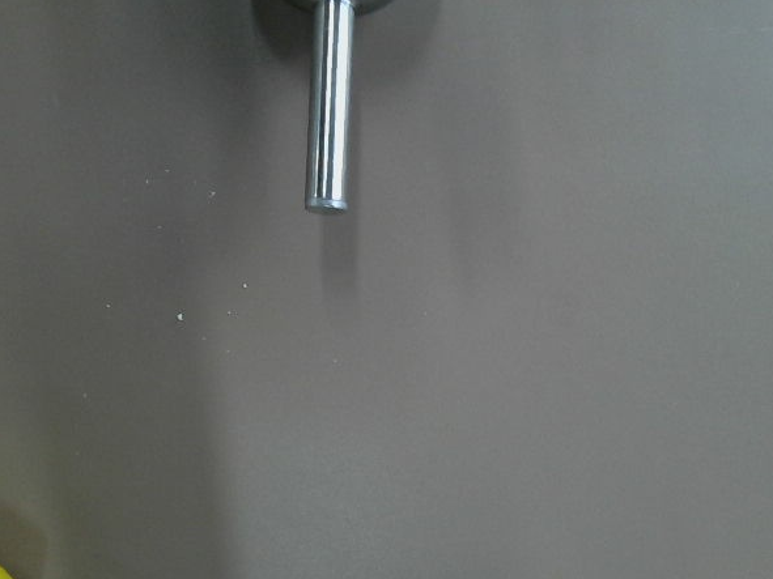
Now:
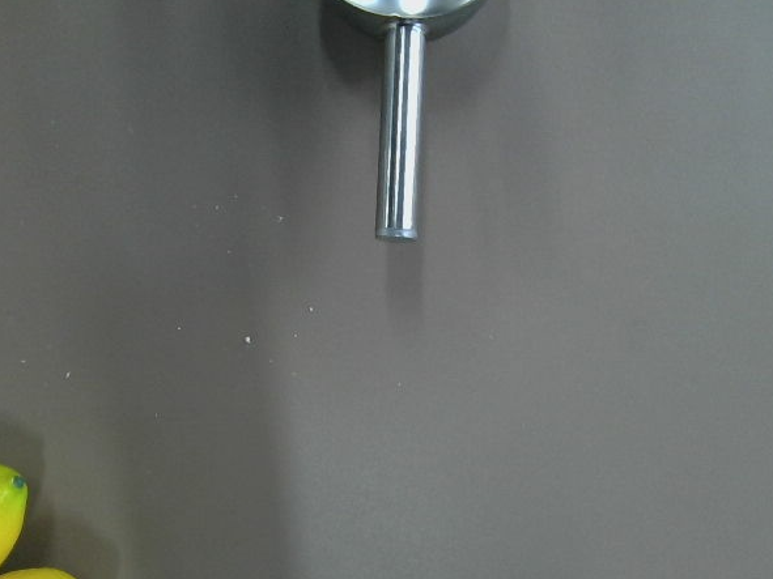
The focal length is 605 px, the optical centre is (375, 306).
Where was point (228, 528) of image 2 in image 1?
[160, 510]
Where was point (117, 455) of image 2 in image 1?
[43, 437]
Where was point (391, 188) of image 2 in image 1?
[320, 158]
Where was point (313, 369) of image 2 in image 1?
[247, 346]
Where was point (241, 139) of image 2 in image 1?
[171, 112]
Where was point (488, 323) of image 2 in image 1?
[422, 299]
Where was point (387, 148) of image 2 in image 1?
[316, 118]
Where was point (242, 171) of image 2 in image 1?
[173, 145]
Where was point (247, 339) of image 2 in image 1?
[179, 316]
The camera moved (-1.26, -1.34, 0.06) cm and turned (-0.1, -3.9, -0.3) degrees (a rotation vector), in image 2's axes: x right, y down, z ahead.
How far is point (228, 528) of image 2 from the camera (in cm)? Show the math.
In image 1: (160, 510)
Lens distortion: small
Without the rotation = (160, 510) rotated by (0.1, 3.9, 0.3) degrees = (204, 503)
Disparity in y = 503 − 528 = -25 px
Pixels from centre = 503 − 306 = 197 px
Depth = (focal length × move down − pixels from centre × move ahead) ÷ disparity = (605 × (-1.34) − 197 × 0.06) ÷ (-25) = (-810.7 − 11.82) ÷ (-25) = -822.52 ÷ (-25) = 32.9 cm
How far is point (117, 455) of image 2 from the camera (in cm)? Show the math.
In image 1: (43, 437)
Lens distortion: small
Without the rotation = (43, 437) rotated by (0.1, 3.9, 0.3) degrees = (94, 430)
Disparity in y = 430 − 455 = -25 px
Pixels from centre = 430 − 306 = 124 px
Depth = (focal length × move down − pixels from centre × move ahead) ÷ disparity = (605 × (-1.34) − 124 × 0.06) ÷ (-25) = (-810.7 − 7.44) ÷ (-25) = -818.14 ÷ (-25) = 32.7 cm
